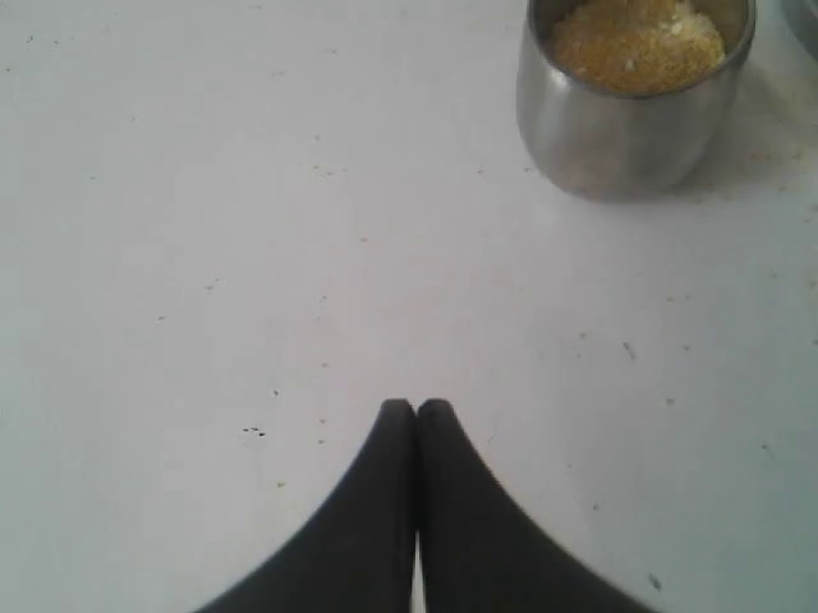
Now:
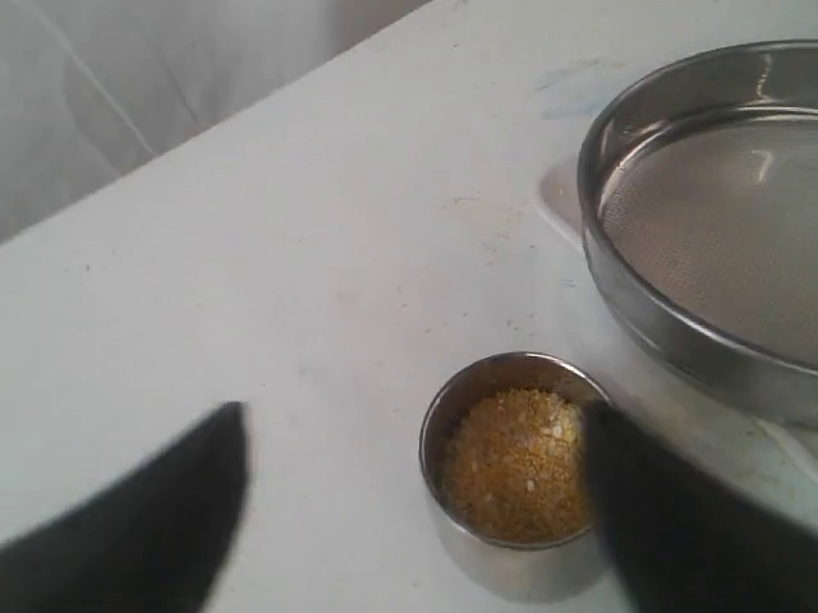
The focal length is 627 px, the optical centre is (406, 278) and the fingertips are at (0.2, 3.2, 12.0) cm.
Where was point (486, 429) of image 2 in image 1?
[600, 17]
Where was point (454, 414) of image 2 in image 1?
[569, 1]
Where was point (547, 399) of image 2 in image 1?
[677, 4]
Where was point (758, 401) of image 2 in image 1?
out of view
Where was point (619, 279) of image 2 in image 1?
out of view
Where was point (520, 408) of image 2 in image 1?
[645, 4]
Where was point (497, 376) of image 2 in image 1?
out of view
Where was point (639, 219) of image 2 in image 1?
out of view
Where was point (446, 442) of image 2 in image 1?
[555, 24]
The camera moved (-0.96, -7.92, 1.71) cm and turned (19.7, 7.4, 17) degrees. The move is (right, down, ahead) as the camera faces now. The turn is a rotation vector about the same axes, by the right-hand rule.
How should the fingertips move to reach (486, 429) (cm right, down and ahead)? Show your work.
Match in image 1: (600, 17)
Lens distortion: small
With the camera's turn undone = (600, 17) rotated by (-19.7, -7.4, -17) degrees = (457, 219)
Shift in y = 219 - 429 = -210 px
Pixels from centre = 219 - 278 = -59 px
Depth = (focal length · move down - pixels from centre · move ahead) / shift = (627 · (-7.92) - (-59) · 1.71) / (-210) = (-4965.84 - (-100.89)) / (-210) = -4864.95 / (-210) = 23.2 cm
Right of the camera = (x - centre x) · depth / focal length = (486 - 406) · 23.2 / 627 = 3.0 cm
Down from the camera = (y - centre y) · depth / focal length = (429 - 278) · 23.2 / 627 = 5.6 cm
From the fingertips = (right, down, depth) - fingertips = (3.0, 5.6, 23.2) - (0.2, 3.2, 12.0) = (2.8, 2.4, 11.2) cm
Is that point where the fingertips would close? no
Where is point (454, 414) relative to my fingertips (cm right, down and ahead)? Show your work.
Match in image 1: (569, 1)
Lens distortion: small
With the camera's turn undone = (569, 1) rotated by (-19.7, -7.4, -17) degrees = (426, 213)
Shift in y = 213 - 414 = -201 px
Pixels from centre = 213 - 278 = -65 px
Depth = (focal length · move down - pixels from centre · move ahead) / shift = (627 · (-7.92) - (-65) · 1.71) / (-201) = (-4965.84 - (-111.15)) / (-201) = -4854.69 / (-201) = 24.2 cm
Right of the camera = (x - centre x) · depth / focal length = (454 - 406) · 24.2 / 627 = 1.9 cm
Down from the camera = (y - centre y) · depth / focal length = (414 - 278) · 24.2 / 627 = 5.2 cm
From the fingertips = (right, down, depth) - fingertips = (1.9, 5.2, 24.2) - (0.2, 3.2, 12.0) = (1.7, 2.0, 12.2) cm
Is that point where the fingertips would close? no
